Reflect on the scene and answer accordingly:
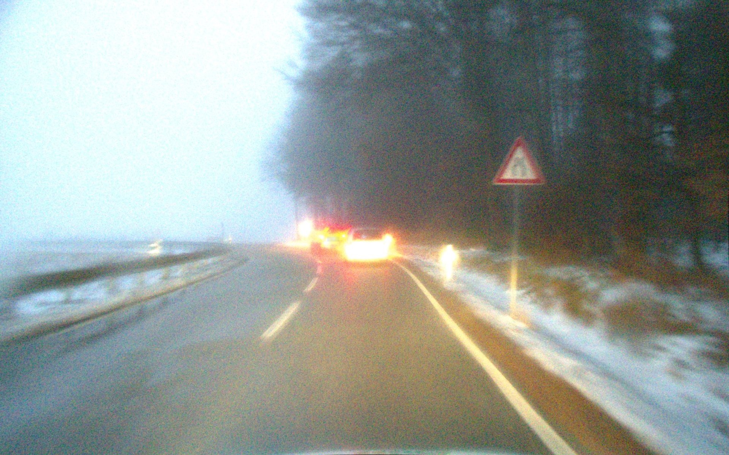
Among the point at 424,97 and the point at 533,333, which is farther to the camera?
the point at 424,97

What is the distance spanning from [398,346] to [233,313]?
13.5ft

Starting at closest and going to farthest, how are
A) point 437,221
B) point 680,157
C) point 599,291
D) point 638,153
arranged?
point 680,157 < point 599,291 < point 638,153 < point 437,221

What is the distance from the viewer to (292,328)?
9.20 metres

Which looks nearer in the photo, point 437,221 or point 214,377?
point 214,377

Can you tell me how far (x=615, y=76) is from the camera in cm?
1662

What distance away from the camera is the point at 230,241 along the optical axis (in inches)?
1242

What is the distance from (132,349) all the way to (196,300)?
16.5 ft

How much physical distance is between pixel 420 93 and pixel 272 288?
31.2 metres

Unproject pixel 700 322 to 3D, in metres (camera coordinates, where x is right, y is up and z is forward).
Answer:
(4.74, -1.36, 8.82)

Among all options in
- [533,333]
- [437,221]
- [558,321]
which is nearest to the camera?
[533,333]

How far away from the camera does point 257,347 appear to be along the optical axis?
25.5 ft

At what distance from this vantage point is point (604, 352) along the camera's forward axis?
9026 millimetres

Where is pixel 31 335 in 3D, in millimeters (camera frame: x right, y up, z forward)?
(-4658, -1465, 8424)

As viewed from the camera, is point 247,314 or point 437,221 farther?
point 437,221

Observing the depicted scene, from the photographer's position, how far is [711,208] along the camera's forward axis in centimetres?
932

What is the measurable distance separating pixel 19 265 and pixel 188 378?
38.8ft

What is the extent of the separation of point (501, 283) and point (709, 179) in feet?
28.9

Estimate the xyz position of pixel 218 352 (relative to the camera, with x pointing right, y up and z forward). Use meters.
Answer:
(-1.84, -1.48, 7.39)

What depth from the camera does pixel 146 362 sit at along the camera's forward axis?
22.7 feet

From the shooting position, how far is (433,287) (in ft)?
49.8

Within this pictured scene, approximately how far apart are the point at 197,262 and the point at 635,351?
16085mm

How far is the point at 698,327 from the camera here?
855cm
